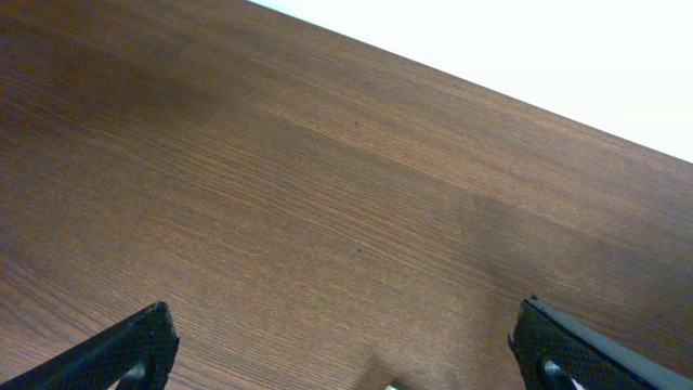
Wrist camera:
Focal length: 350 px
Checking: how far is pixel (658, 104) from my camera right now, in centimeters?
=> It's 38.7 centimeters away.
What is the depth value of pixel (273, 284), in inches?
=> 12.9 inches, roughly.
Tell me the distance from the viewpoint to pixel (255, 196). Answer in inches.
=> Its depth is about 14.1 inches.
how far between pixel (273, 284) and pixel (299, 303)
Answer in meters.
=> About 0.030 meters.
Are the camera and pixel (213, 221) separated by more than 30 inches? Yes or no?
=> no
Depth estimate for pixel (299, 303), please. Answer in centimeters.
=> It's 32.3 centimeters away.
